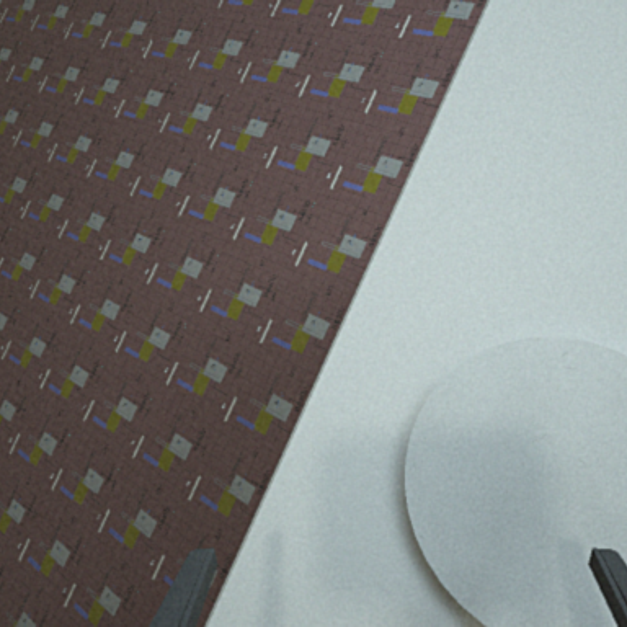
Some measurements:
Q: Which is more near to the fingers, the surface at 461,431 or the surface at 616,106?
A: The surface at 461,431
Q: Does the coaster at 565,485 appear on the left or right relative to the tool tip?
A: Right
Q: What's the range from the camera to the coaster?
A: 13.0 cm
